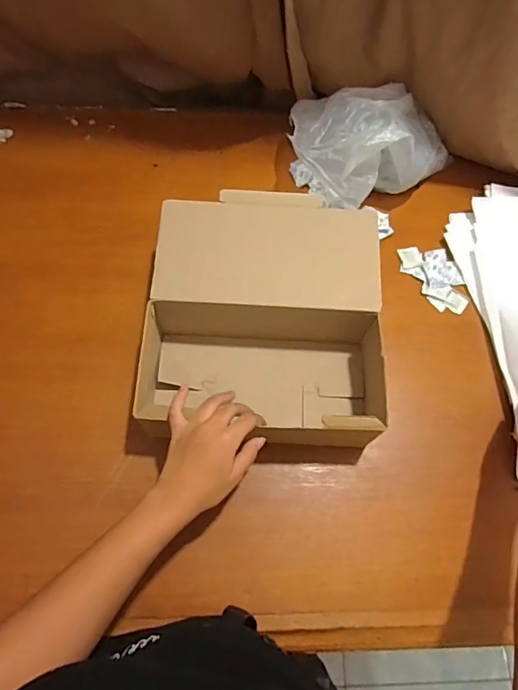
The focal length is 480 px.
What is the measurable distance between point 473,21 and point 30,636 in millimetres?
747

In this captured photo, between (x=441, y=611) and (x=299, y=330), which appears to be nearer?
(x=441, y=611)

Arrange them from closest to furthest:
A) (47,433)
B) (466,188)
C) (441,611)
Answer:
1. (441,611)
2. (47,433)
3. (466,188)

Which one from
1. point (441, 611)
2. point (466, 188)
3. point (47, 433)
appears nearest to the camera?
point (441, 611)

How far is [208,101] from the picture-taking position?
2.770 feet

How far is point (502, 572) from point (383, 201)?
526 millimetres

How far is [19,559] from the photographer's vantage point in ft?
1.74

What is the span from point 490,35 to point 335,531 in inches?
23.79

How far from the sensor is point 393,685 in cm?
113.5

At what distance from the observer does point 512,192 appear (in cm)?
74.7

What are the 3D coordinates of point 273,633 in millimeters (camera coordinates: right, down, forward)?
(15, 308, 511)

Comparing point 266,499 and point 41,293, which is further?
point 41,293

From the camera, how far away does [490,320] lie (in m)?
0.66

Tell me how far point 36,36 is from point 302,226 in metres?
0.52

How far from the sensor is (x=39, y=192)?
2.378ft

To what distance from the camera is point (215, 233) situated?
0.59 metres

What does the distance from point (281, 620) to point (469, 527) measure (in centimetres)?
24.3

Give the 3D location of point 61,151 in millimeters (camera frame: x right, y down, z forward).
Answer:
(-316, -310, 766)

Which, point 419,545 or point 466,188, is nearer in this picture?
point 419,545

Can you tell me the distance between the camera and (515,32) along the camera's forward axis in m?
0.55

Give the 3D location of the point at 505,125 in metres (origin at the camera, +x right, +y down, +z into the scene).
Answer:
(0.334, -0.298, 0.650)

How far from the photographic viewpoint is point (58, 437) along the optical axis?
60.8 cm

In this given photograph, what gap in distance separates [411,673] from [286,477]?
0.90 meters
